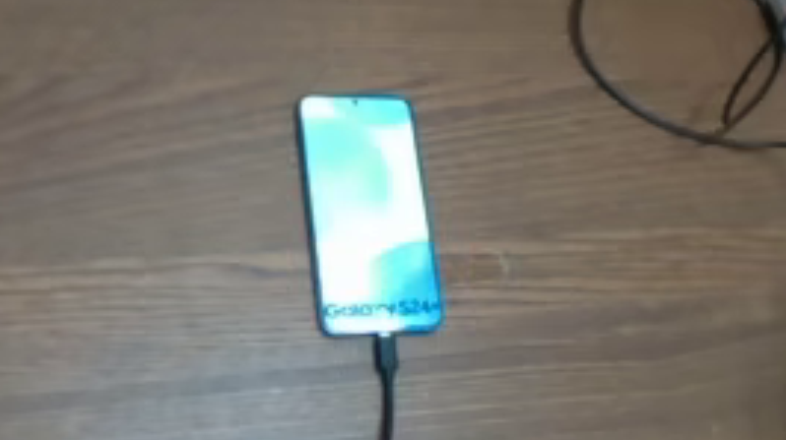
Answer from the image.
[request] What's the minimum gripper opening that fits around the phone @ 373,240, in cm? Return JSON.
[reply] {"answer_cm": 7}
